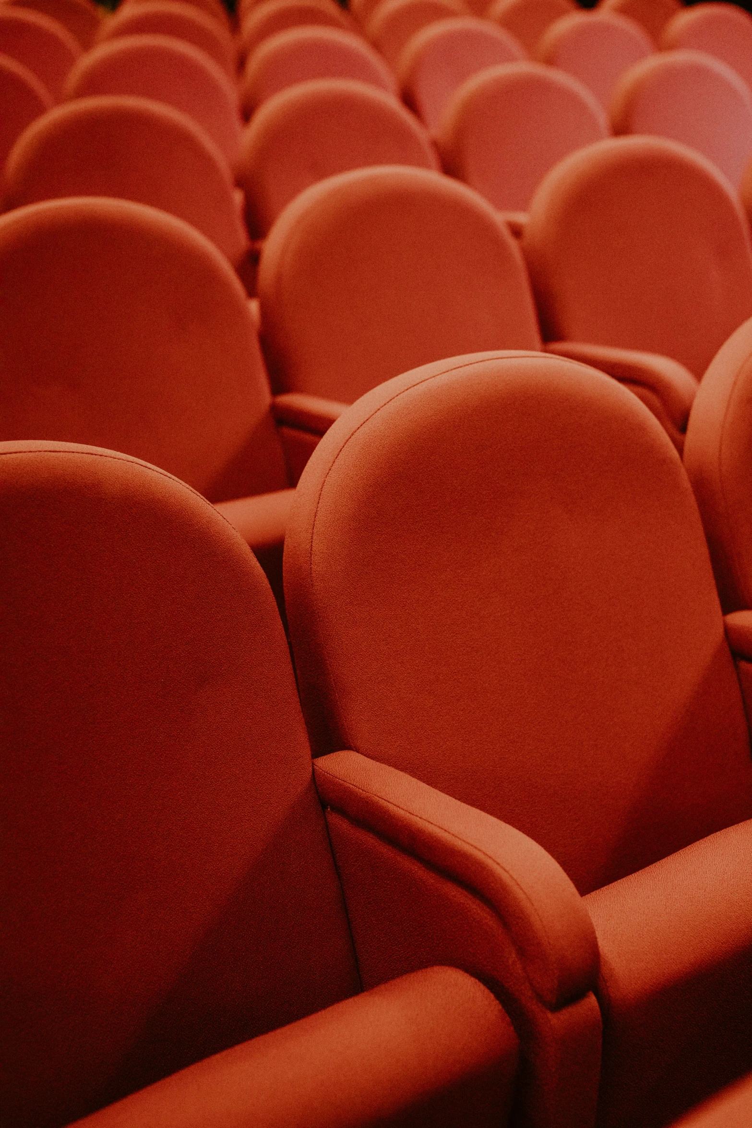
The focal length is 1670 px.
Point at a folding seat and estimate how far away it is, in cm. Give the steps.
Position in the image: (321, 141)
Opposite edges: (236, 173), (411, 114)
Size in pixels = sqrt((411 - 236)^2 + (173 - 114)^2) = 185 px
Real size: about 43.7 cm
Depth = focal length * real size / size in pixels = 1670 * 43.7 / 185 = 394.5 cm
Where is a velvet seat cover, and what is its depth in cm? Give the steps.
Position in the image: (387, 282)
Opposite edges: (260, 307), (518, 253)
Size in pixels = sqrt((518 - 260)^2 + (307 - 253)^2) = 264 px
Real size: about 48.4 cm
Depth = focal length * real size / size in pixels = 1670 * 48.4 / 264 = 306.2 cm
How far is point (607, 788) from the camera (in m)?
2.30
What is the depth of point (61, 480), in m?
2.08
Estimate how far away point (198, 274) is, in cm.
295.2
